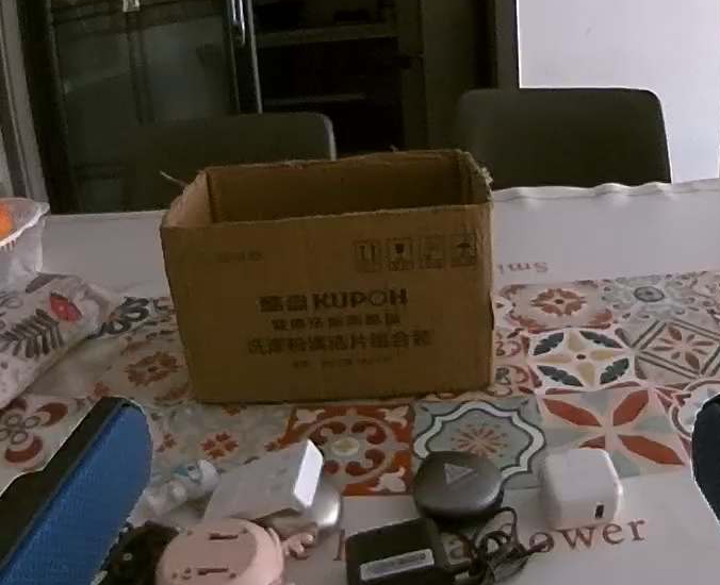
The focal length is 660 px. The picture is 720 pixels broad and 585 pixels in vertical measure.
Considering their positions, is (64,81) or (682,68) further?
(64,81)

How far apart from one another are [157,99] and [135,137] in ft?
3.019

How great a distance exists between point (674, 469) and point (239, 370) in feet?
1.039

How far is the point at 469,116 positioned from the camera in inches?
42.24

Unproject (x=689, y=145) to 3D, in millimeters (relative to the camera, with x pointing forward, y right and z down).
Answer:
(1654, 929, -401)

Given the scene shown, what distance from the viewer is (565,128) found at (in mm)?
1042

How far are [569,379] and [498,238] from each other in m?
0.297

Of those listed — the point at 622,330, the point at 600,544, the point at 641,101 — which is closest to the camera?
the point at 600,544

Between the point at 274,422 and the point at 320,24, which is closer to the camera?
the point at 274,422

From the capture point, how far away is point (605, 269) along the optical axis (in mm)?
654

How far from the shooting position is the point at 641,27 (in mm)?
1517

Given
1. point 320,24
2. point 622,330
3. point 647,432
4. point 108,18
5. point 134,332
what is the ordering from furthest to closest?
1. point 320,24
2. point 108,18
3. point 134,332
4. point 622,330
5. point 647,432

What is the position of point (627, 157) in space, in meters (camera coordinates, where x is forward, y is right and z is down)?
(1.017, 0.447, -0.219)

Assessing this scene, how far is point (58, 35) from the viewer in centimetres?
178.8

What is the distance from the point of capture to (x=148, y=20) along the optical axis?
1.751 meters

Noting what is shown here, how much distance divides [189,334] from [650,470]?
13.20 inches

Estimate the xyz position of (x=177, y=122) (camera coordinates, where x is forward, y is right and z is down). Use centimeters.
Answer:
(101.9, -30.2, -27.0)

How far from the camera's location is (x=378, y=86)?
215.1 centimetres

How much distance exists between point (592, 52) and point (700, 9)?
0.341 meters

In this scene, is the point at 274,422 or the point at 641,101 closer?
the point at 274,422

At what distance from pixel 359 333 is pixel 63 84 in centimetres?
181.0

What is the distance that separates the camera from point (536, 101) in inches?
41.45

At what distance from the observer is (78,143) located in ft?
6.391
